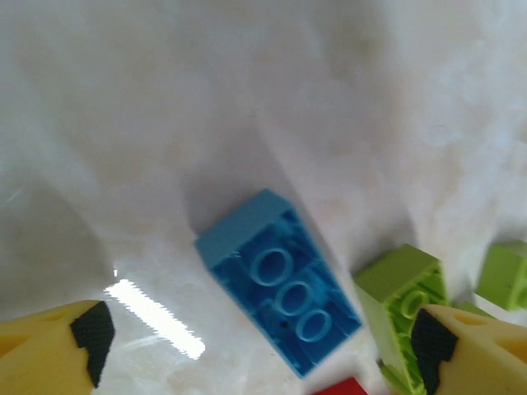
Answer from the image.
Query: For the gripper to line up with the small blue lego at pixel [260, 253], what vertical move in the gripper's frame is needed?
Result: up by 1.2 centimeters
Query: Which way must you shift to be aligned with the lime green lego at pixel [502, 285]: left or right?
Result: right
Query: Measured only along the gripper's pointing direction, how far away from the fingertips is the small blue lego at pixel [260, 253]?
Result: 1.6 centimeters
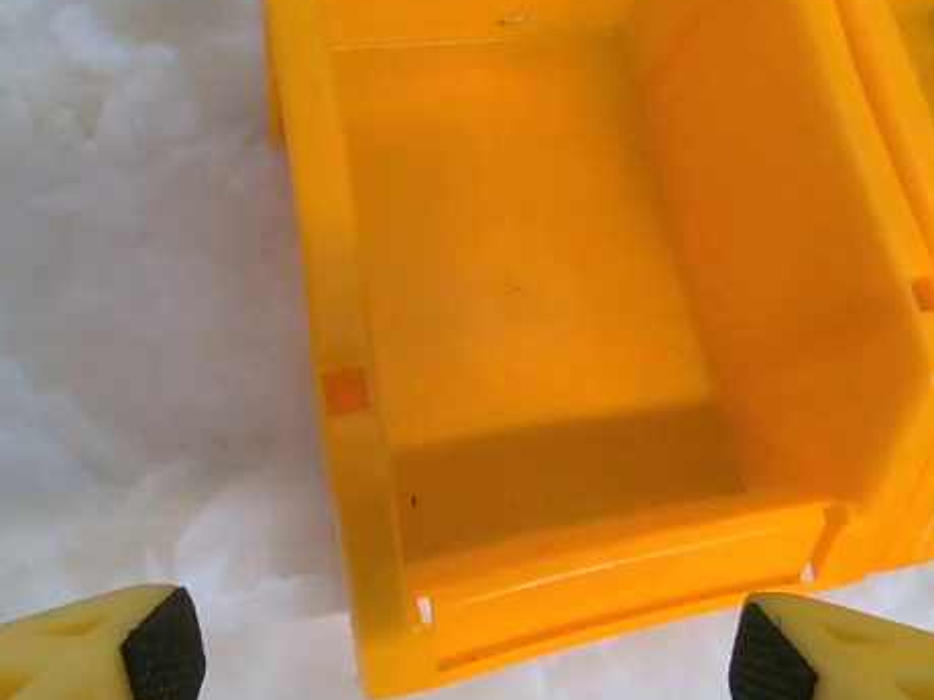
Query: Which way must you shift to be aligned with the orange bin at pixel [664, 355]: left or right?
Result: right
Query: Measured only along the gripper's pointing direction, how far away from the fingertips is the orange bin at pixel [664, 355]?
Result: 13.1 centimeters
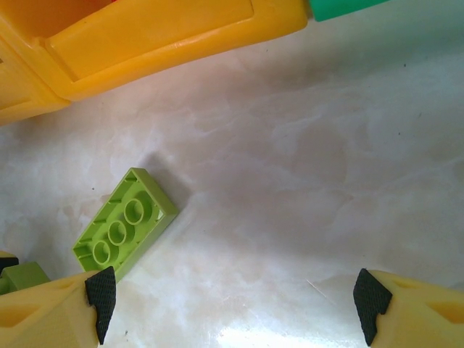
Query: Which way must you shift to be aligned with the lime green lego at pixel [138, 212]: left or right?
Result: left
Query: Measured only along the gripper's pointing direction, how far away from the fingertips is the lime green lego at pixel [138, 212]?
Result: 5.6 centimeters
